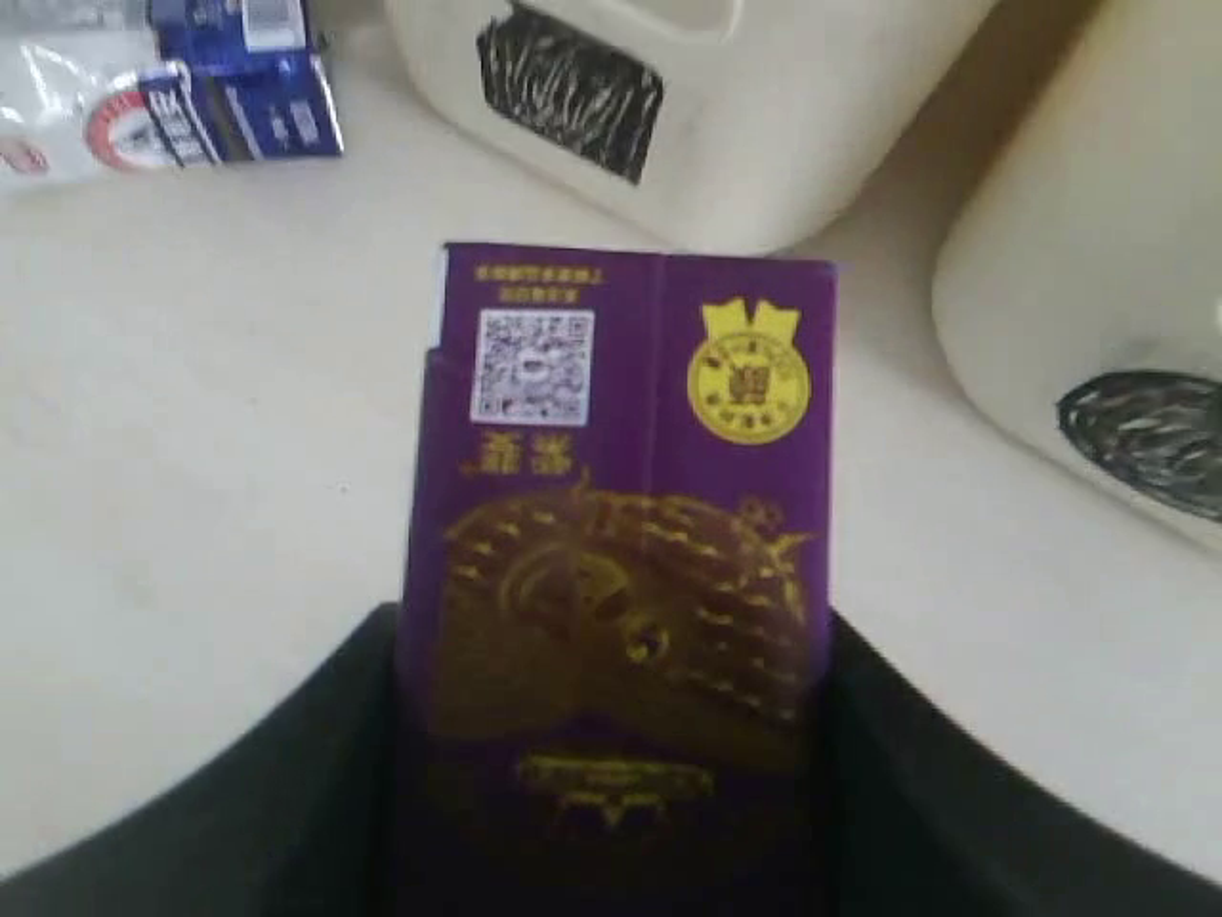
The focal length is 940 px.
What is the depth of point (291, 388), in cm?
26.9
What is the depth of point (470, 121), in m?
0.282
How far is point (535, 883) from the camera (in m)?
0.062
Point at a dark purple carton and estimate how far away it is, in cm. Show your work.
Position in the image: (613, 644)
Edges: (407, 578), (827, 587)
Size in the image = √((827 - 407)² + (587 - 578)²) = 420 px
True size ≈ 4.2 cm
Depth = focal length × true size / size in the image = 940 × 4.2 / 420 = 9.4 cm
